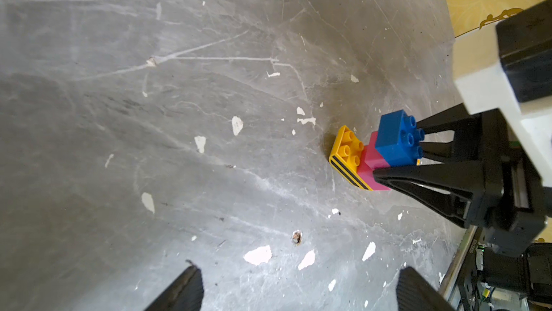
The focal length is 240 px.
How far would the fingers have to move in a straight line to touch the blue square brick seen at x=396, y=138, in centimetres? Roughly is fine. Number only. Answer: 13
